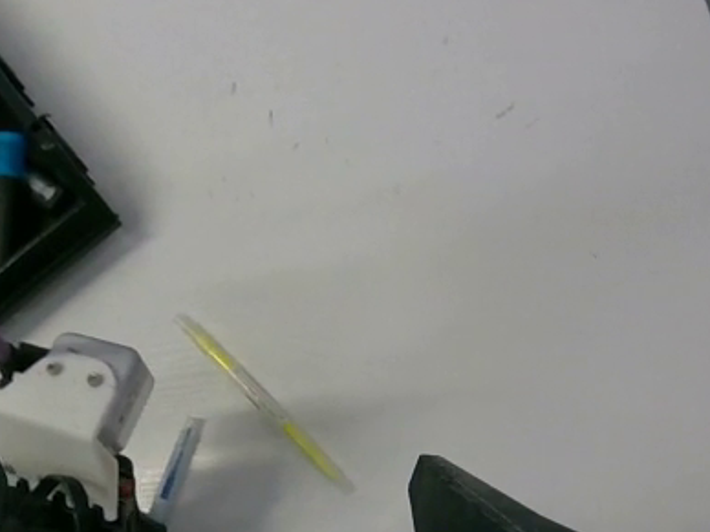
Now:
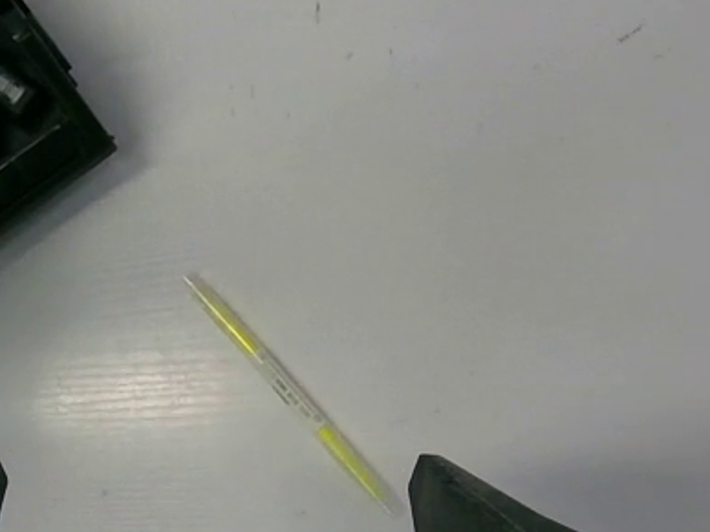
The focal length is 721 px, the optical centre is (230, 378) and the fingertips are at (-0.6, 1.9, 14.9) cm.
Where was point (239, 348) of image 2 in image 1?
[218, 367]
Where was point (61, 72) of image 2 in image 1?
[79, 172]
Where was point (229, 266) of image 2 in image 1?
[210, 306]
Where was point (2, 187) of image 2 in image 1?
[36, 257]
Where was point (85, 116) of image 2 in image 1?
[96, 201]
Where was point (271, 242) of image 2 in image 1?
[242, 286]
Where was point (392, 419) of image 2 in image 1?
[344, 417]
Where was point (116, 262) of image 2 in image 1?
[123, 310]
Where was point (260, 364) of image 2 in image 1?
[235, 378]
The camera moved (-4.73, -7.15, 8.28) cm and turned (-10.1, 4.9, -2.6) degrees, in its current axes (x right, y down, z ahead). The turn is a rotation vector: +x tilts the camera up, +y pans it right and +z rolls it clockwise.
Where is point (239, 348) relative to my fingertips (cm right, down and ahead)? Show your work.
Match in image 1: (218, 367)
Lens distortion: small
With the camera's turn undone = (218, 367) rotated by (10.1, -4.9, 2.6) degrees = (159, 236)
Shift in y = 236 − 348 = -112 px
Pixels from centre = 236 − 378 = -142 px
Depth = (focal length × move down − pixels from centre × move ahead) ÷ shift = (721 × (-7.15) − (-142) × 8.28) ÷ (-112) = (-5155.15 − (-1175.76)) ÷ (-112) = -3979.39 ÷ (-112) = 35.5 cm
Right of the camera = (x − centre x) × depth ÷ focal length = (239 − 230) × 35.5 ÷ 721 = 0.4 cm
Down from the camera = (y − centre y) × depth ÷ focal length = (348 − 378) × 35.5 ÷ 721 = -1.5 cm
Offset = (right, down, depth) − fingertips = (0.4, -1.5, 35.5) − (-0.6, 1.9, 14.9) = (1.0, -3.4, 20.6) cm
Would closing now pinch that exact spot? no
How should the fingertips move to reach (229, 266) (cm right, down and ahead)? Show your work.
Match in image 1: (210, 306)
Lens distortion: small
With the camera's turn undone = (210, 306) rotated by (10.1, -4.9, 2.6) degrees = (152, 171)
Shift in y = 171 − 266 = -95 px
Pixels from centre = 171 − 378 = -207 px
Depth = (focal length × move down − pixels from centre × move ahead) ÷ shift = (721 × (-7.15) − (-207) × 8.28) ÷ (-95) = (-5155.15 − (-1713.96)) ÷ (-95) = -3441.19 ÷ (-95) = 36.2 cm
Right of the camera = (x − centre x) × depth ÷ focal length = (229 − 230) × 36.2 ÷ 721 = -0.1 cm
Down from the camera = (y − centre y) × depth ÷ focal length = (266 − 378) × 36.2 ÷ 721 = -5.6 cm
Offset = (right, down, depth) − fingertips = (-0.1, -5.6, 36.2) − (-0.6, 1.9, 14.9) = (0.5, -7.5, 21.3) cm
Would closing now pinch that exact spot? no
